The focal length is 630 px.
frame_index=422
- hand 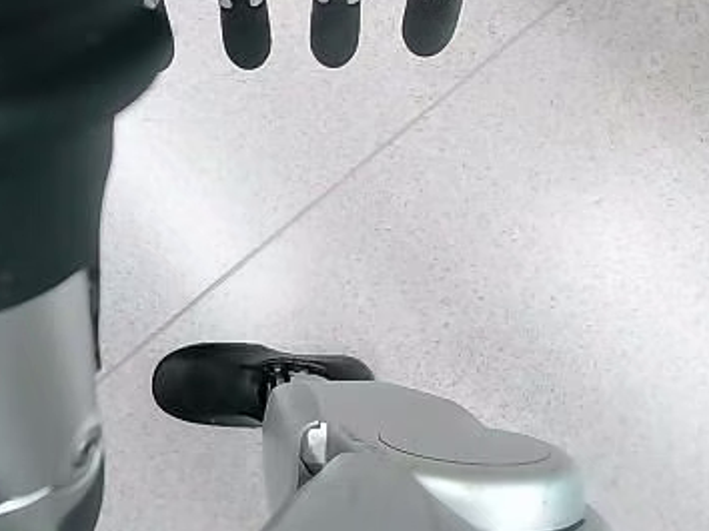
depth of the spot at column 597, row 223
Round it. About 60 cm
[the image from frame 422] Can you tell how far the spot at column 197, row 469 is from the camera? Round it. About 54 cm
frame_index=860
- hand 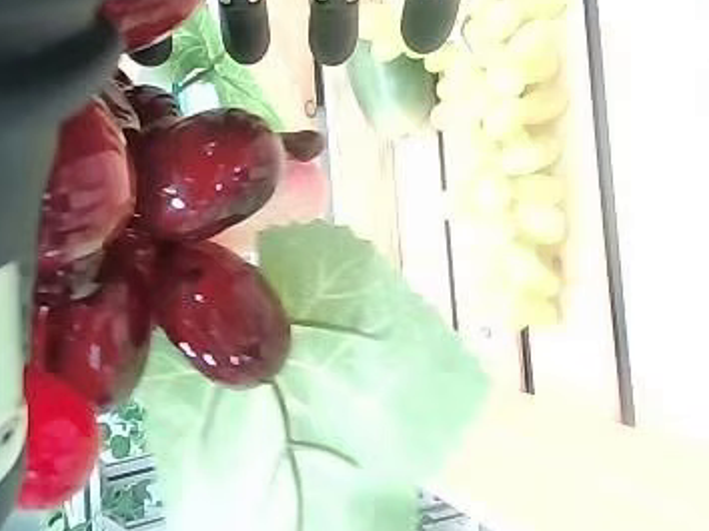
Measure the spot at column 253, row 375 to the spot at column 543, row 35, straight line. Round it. About 30 cm
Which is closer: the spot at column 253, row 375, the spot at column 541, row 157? The spot at column 253, row 375
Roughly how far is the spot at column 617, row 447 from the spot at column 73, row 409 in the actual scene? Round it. About 28 cm
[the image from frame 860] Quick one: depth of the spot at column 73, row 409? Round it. About 11 cm
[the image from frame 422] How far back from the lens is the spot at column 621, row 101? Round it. About 61 cm
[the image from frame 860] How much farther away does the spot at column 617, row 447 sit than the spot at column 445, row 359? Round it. About 17 cm
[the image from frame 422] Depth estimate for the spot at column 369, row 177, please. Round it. About 58 cm
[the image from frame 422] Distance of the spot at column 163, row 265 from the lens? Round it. About 56 cm
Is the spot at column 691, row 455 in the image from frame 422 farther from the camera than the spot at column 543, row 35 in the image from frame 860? Yes
